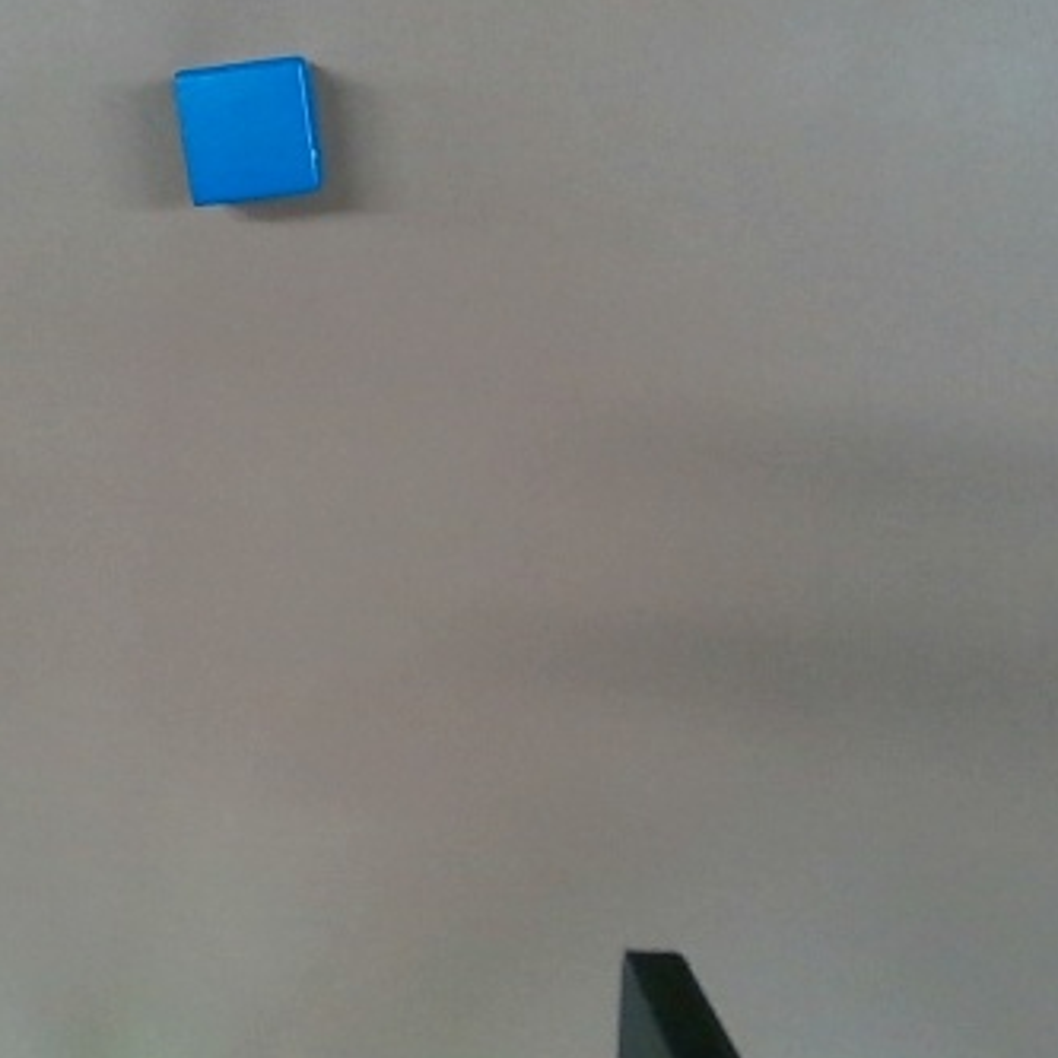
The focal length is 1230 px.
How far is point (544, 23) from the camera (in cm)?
49.0
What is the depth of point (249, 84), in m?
0.457
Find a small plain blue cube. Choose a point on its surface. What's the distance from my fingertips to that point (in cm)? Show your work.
Where the fingertips would meet: at (273, 980), depth: about 16.4 cm
Small plain blue cube: at (243, 112), depth: about 46.0 cm
Forward = object depth - fingertip depth = 46.0 - 16.4 = 29.6 cm
Right of the fingertips: about -3.1 cm
Down from the fingertips: about -21.7 cm
Straight-line distance = sqrt(forward^2 + right^2 + down^2) = sqrt(29.6^2 + (-3.1)^2 + (-21.7)^2) = 36.8 cm
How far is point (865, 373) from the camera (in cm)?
53.4
